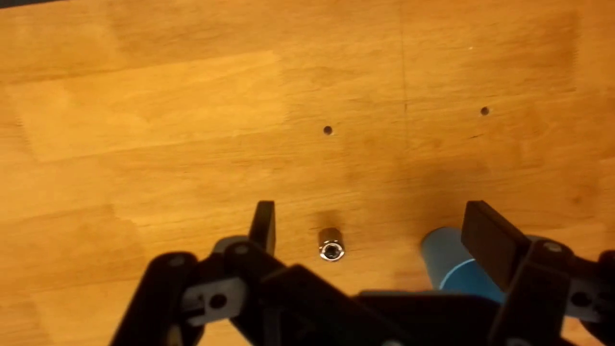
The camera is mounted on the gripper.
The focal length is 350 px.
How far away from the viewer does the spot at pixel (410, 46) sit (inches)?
about 12.9 in
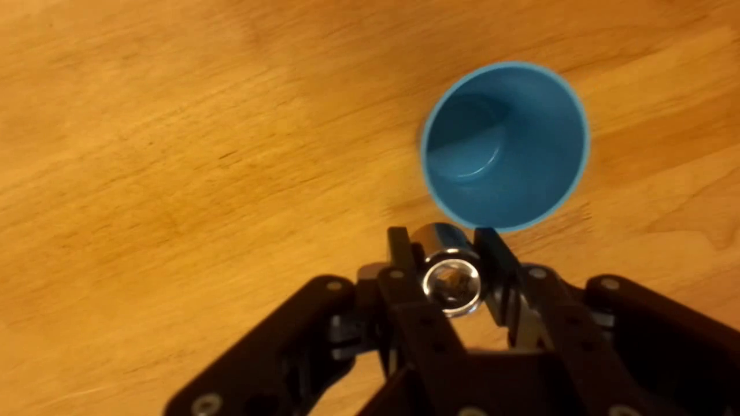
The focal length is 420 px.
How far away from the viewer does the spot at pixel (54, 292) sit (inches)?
about 11.3 in
